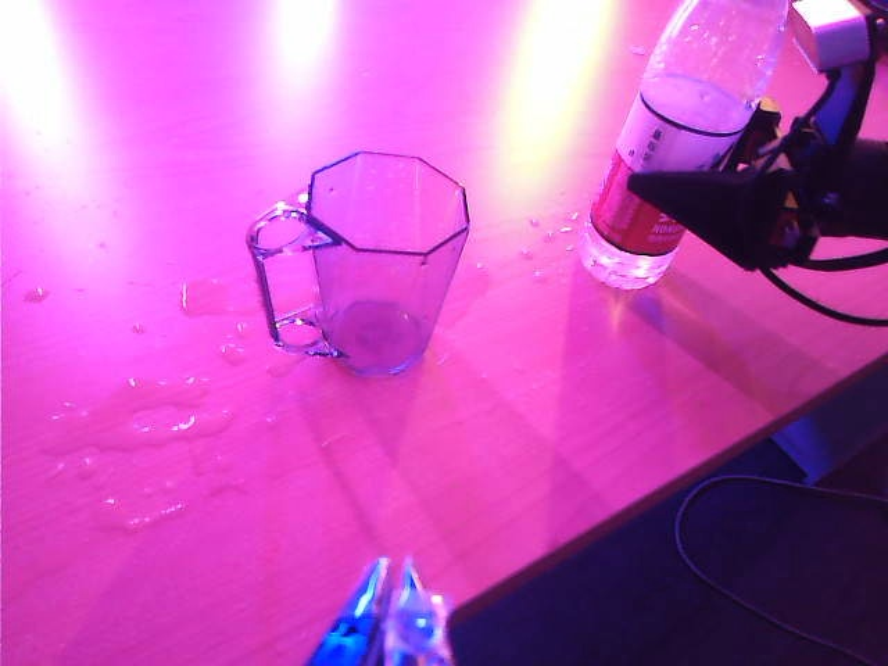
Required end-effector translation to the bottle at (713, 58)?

right 14.4 cm / up 4.4 cm / forward 30.5 cm

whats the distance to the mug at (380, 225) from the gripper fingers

28.2 cm

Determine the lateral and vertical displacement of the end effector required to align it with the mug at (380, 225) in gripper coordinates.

left 3.6 cm / down 3.9 cm

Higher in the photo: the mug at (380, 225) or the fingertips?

the mug at (380, 225)

